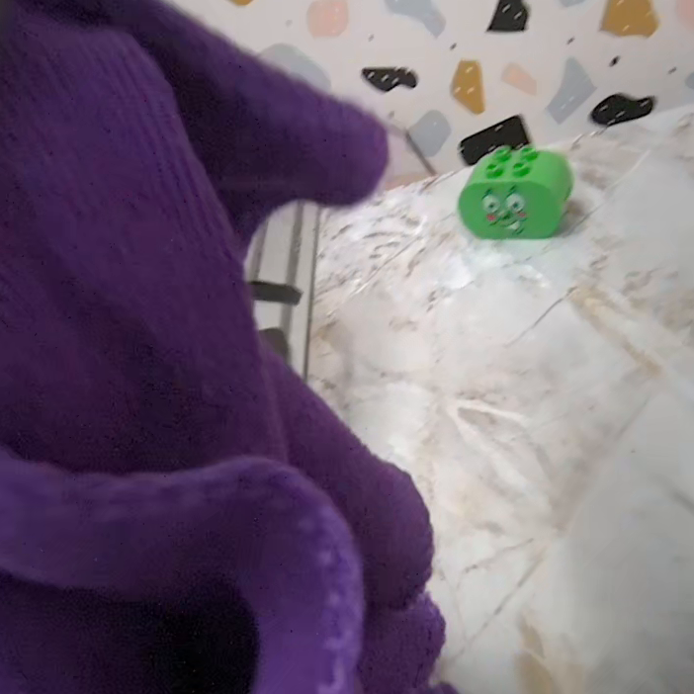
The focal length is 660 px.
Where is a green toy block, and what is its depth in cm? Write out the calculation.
Location: (515, 195)
Edges: (459, 194), (571, 192)
Apparent size = √((571 - 459)² + (194 - 192)²) = 112 px
Actual size ≈ 6.4 cm
Depth = focal length × actual size / apparent size = 660 × 6.4 / 112 = 37.7 cm
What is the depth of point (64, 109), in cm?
6.8
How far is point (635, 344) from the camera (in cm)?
32.6
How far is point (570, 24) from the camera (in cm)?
49.3
